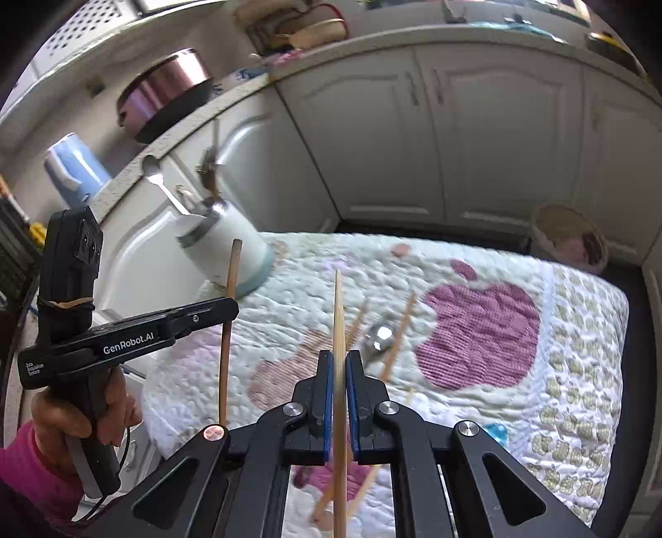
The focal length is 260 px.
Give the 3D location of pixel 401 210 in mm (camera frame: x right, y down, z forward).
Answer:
(264, -321, 922)

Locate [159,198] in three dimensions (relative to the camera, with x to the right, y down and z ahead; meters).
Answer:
(-0.384, -0.212, 0.440)

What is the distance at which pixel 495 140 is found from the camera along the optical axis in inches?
20.14

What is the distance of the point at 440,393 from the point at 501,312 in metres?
0.099

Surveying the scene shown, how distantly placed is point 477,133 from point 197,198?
0.762 m

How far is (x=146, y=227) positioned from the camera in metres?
0.432

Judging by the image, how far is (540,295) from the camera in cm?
19.8

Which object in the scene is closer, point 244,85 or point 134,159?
point 134,159

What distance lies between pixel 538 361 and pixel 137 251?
674mm

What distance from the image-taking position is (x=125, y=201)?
0.370 metres

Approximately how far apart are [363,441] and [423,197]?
0.902m

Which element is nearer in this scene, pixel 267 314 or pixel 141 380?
pixel 267 314

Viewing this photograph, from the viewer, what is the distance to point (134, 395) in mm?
436

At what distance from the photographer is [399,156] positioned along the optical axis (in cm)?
72.0

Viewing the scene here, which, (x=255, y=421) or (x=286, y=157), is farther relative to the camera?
(x=286, y=157)

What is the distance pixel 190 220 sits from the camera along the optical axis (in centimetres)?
26.6

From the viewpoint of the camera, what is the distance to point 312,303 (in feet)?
0.983

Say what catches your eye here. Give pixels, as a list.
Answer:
- pot (165, 91)
- pale bamboo chopstick (338, 314)
- blue jug (76, 169)
- round basket (570, 240)
